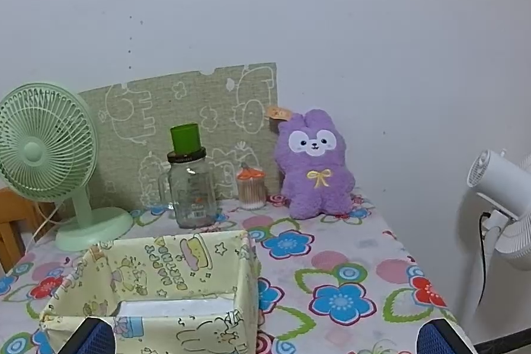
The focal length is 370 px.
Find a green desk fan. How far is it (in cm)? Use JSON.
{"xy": [49, 162], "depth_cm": 51.8}
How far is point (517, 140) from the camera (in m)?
0.76
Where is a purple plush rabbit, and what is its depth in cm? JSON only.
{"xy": [316, 167], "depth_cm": 64.7}
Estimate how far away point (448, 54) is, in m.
0.68
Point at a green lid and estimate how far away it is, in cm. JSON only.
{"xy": [186, 139], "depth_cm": 61.4}
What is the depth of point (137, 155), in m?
0.75
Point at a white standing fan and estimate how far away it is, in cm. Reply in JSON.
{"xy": [529, 203], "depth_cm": 61.1}
